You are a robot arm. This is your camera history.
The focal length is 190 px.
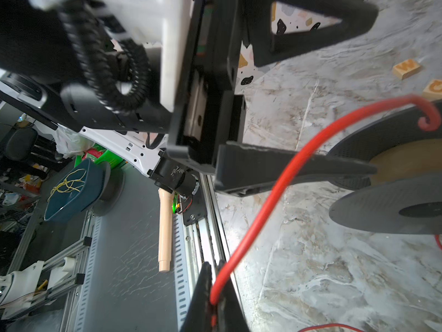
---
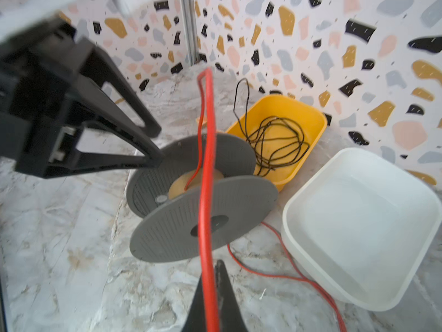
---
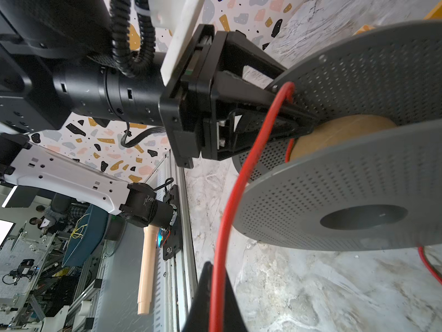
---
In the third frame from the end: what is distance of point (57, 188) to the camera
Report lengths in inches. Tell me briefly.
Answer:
Looks like 26.8 in.
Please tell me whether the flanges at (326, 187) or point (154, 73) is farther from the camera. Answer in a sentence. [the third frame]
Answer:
That's point (154, 73).
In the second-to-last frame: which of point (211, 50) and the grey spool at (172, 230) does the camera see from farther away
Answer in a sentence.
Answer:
I think point (211, 50).
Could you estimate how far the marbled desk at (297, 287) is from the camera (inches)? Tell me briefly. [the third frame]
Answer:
9.7 in from the camera.
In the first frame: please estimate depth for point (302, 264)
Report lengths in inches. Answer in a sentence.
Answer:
That's 13.2 in.
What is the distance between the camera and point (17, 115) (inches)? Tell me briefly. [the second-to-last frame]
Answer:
Around 3.5 in.
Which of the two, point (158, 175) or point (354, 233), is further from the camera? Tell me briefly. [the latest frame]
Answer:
Farther: point (158, 175)
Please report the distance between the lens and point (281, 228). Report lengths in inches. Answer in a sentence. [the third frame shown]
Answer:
That's 6.4 in.
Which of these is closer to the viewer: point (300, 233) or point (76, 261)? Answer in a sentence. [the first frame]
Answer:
That's point (300, 233).
